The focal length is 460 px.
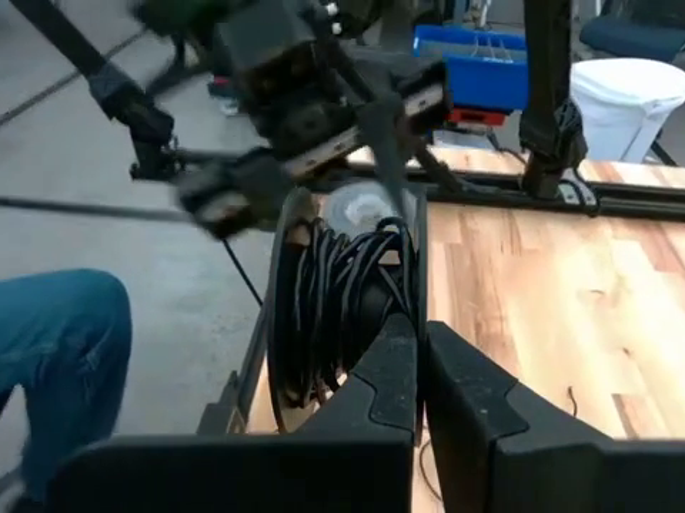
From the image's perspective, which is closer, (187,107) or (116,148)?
(116,148)

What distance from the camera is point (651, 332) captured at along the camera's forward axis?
0.515 m

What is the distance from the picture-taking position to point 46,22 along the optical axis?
23.44 inches

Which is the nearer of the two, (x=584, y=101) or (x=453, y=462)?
(x=453, y=462)

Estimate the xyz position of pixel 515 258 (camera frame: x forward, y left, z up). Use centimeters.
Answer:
(61.6, -23.9, -0.3)

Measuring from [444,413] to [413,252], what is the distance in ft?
0.155

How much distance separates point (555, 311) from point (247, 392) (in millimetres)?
367

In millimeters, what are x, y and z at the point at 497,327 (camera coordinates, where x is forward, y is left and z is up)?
(523, -181, -82)

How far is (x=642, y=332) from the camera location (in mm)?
516

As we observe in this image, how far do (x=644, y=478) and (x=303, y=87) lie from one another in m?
0.273

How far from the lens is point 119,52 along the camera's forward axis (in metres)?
3.282

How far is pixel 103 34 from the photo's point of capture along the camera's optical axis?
137.68 inches

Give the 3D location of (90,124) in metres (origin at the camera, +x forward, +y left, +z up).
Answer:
(2.515, 1.317, 0.694)

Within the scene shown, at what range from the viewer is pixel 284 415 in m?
0.112

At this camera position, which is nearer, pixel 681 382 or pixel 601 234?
pixel 681 382

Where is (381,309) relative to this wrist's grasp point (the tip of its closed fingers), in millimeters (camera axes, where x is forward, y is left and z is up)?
(9, 9, 5)

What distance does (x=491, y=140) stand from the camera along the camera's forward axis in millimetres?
2156

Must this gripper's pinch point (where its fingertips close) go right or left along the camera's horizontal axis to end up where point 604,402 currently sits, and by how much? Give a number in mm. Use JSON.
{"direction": "right", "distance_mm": 248}

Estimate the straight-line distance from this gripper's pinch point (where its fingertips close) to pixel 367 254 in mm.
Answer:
27

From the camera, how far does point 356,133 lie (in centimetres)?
29.1

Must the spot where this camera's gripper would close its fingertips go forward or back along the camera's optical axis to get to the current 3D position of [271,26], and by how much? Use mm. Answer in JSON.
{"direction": "forward", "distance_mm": 136}

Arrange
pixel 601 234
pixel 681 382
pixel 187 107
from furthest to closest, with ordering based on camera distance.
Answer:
pixel 187 107, pixel 601 234, pixel 681 382

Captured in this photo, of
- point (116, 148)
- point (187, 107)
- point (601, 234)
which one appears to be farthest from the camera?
point (187, 107)

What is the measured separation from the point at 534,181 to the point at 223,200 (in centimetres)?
54.9

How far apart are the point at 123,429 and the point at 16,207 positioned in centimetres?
122.2

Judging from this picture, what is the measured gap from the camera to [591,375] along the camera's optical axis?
1.547 feet

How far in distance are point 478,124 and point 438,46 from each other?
0.393 m
